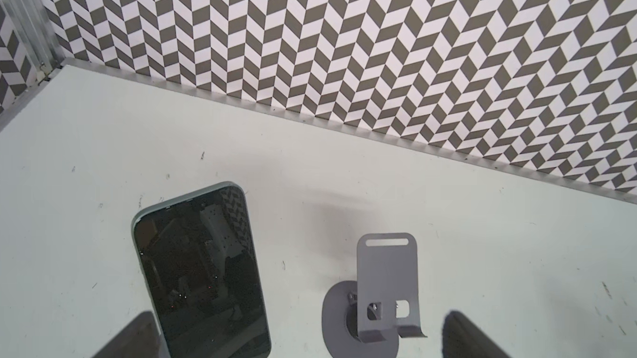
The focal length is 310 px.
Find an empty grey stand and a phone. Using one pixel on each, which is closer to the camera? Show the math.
Empty grey stand: pixel (384, 293), depth ≈ 28.2 cm
Phone: pixel (202, 293), depth ≈ 22.0 cm
Compare the depths: 22.0 < 28.2
Answer: phone
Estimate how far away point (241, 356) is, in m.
0.248
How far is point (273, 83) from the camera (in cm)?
50.2
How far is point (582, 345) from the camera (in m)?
0.368
